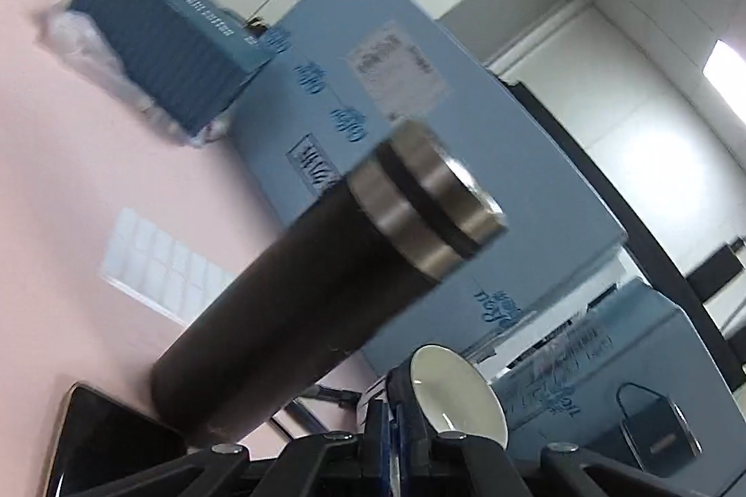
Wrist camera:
I'm wondering whether the black tumbler is less wide than 2 inches.
No
distance from the phone seen at 108,441 to the black tumbler seen at 409,214? No need to be exact.
Approximately 7 inches
Find the depth of the phone. No need to be exact.
Approximately 8 inches
